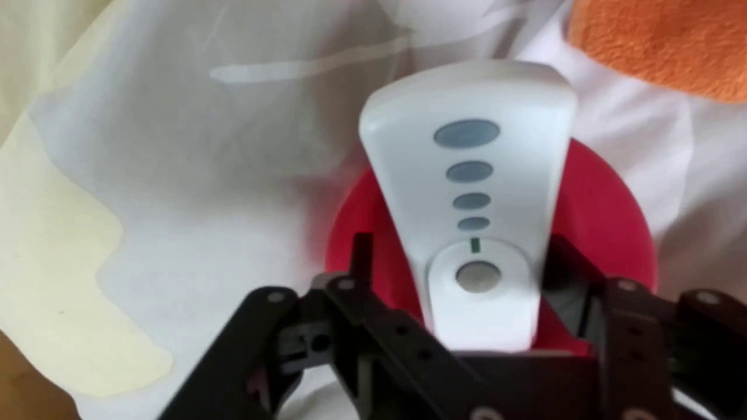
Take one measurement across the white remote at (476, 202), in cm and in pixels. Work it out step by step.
Actual span ≈ 5.3 cm
Endpoints: (379, 185), (552, 217)
Apparent span = √((552 - 379)² + (217 - 185)²) = 176 px
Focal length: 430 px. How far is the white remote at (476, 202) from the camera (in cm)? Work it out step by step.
Depth = focal length × actual span / apparent span = 430 × 5.3 / 176 = 12.9 cm
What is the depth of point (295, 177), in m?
0.16
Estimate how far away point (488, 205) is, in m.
0.13
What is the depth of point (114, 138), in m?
0.14
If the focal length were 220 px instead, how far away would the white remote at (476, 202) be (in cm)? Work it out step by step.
Depth = focal length × actual span / apparent span = 220 × 5.3 / 176 = 6.6 cm
